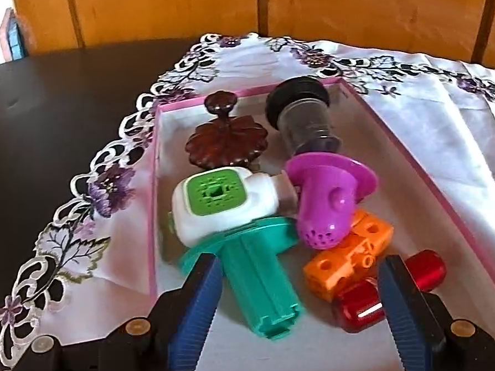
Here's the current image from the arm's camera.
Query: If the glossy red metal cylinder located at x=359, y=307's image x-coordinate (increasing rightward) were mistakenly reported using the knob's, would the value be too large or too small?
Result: too small
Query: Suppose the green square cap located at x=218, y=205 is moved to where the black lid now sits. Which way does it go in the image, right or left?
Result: right
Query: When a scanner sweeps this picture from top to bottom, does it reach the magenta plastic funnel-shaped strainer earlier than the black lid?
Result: no
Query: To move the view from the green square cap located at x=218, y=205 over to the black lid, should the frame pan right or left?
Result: right
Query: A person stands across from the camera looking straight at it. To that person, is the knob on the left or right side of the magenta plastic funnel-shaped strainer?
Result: right
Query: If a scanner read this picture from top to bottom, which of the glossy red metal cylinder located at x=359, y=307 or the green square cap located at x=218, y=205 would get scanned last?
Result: the glossy red metal cylinder
